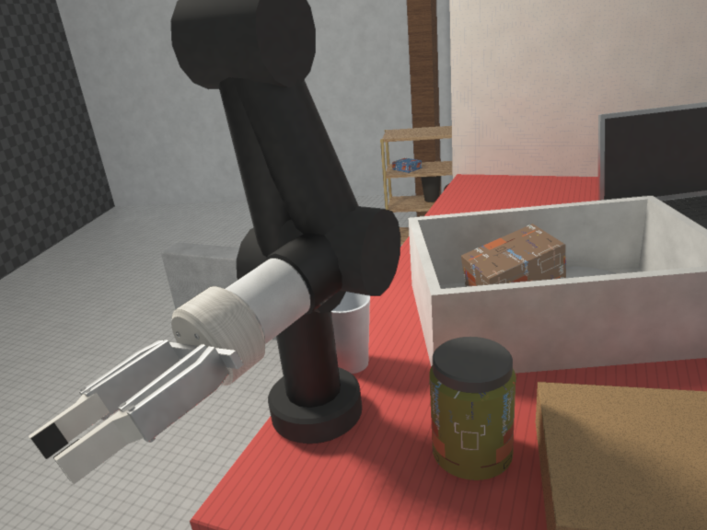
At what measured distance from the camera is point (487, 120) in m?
1.399

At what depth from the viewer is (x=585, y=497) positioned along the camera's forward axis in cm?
45.2

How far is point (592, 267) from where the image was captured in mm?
909

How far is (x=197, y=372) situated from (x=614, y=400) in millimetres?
409

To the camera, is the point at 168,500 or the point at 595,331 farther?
the point at 168,500

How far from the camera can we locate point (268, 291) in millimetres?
449

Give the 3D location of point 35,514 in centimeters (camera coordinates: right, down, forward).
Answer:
(-81.2, 63.8, 141.5)

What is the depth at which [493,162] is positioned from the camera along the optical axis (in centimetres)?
143.8

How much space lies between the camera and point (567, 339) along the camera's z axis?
67.5 cm

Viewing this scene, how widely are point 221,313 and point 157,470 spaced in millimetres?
1295

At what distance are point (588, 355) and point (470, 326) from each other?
154 mm

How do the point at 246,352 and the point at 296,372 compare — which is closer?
the point at 246,352

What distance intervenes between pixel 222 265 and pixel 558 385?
1588 mm

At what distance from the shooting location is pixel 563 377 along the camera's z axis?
0.678 metres

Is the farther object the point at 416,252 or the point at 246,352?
the point at 416,252

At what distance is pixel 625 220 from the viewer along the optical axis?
2.872 ft

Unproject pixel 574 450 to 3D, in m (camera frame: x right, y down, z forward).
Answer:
(0.197, 0.165, 0.498)
